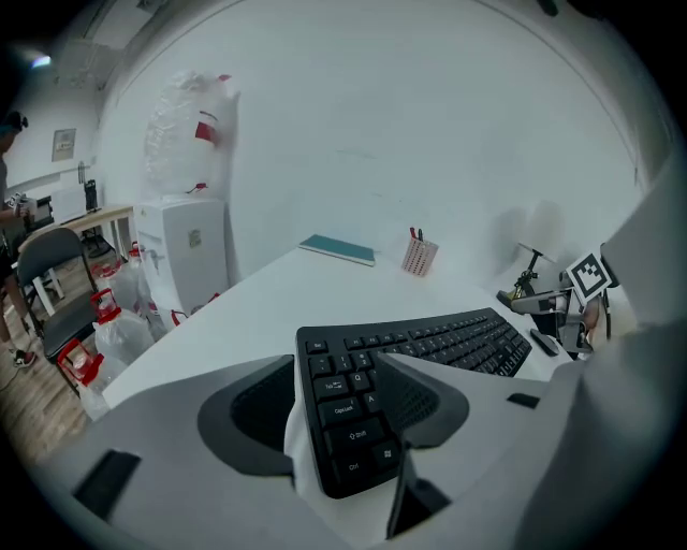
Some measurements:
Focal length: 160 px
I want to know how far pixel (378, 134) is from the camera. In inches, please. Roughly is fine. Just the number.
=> 16
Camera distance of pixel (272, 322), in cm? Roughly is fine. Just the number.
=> 19
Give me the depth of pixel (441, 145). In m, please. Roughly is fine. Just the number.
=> 0.38
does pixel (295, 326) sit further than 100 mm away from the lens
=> Yes.
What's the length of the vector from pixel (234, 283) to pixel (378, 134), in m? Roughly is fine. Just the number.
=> 0.90
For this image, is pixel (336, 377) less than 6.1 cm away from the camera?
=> No.
